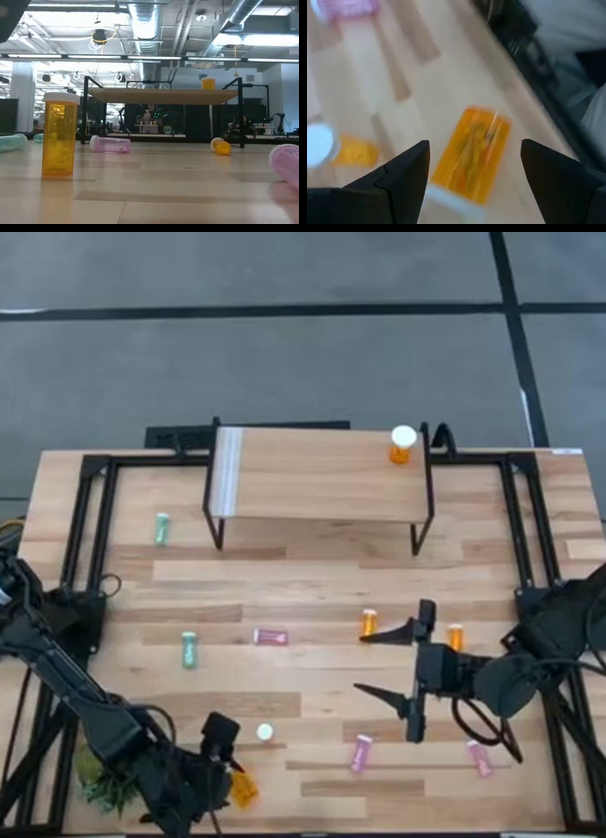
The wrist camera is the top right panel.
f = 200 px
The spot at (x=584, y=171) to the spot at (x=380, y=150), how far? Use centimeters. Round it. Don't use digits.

sixteen centimetres

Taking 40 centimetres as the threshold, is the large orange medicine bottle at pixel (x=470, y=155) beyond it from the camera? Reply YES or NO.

NO

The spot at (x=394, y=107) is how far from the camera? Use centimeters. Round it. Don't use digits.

nineteen centimetres

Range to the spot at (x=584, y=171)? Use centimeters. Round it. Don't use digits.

seven centimetres

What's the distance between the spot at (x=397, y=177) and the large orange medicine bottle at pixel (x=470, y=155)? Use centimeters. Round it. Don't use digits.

eleven centimetres

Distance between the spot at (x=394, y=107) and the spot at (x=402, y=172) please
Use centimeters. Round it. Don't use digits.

thirteen centimetres

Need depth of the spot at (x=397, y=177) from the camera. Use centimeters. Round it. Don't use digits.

seven centimetres

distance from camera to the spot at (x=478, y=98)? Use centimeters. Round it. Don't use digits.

eighteen centimetres

